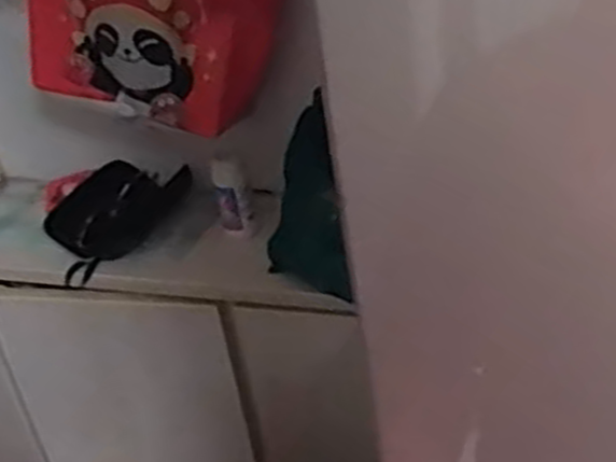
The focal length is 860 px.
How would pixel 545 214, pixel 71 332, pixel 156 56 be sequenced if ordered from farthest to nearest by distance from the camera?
pixel 71 332
pixel 156 56
pixel 545 214

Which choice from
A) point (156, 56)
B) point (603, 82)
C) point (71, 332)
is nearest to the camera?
point (603, 82)

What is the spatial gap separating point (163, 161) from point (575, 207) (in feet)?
1.730

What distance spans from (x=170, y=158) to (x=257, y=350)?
0.781 feet

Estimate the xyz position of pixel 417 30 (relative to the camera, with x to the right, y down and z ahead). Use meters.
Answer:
(0.064, -0.117, 0.491)

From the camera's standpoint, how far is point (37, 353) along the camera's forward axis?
1.098 meters

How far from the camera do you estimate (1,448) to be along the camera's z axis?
115.5 centimetres

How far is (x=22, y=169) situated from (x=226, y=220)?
28.4cm

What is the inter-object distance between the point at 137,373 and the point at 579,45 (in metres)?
0.779

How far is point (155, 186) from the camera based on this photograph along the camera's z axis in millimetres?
1008

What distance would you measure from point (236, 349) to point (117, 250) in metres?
0.166

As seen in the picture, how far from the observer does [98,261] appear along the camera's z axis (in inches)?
37.50

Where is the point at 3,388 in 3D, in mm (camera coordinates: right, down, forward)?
(-359, 187, 1117)

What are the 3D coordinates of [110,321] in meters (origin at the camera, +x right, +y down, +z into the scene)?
(-0.233, 0.107, 1.097)

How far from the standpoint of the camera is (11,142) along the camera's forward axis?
1.043 m

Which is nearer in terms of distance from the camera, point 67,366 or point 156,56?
point 156,56

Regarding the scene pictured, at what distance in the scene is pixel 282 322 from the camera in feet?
3.039

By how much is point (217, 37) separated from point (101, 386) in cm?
51.8

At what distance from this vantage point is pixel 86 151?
1016mm

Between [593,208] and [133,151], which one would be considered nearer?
[593,208]

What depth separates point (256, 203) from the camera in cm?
99.6

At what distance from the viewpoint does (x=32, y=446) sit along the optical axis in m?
1.157
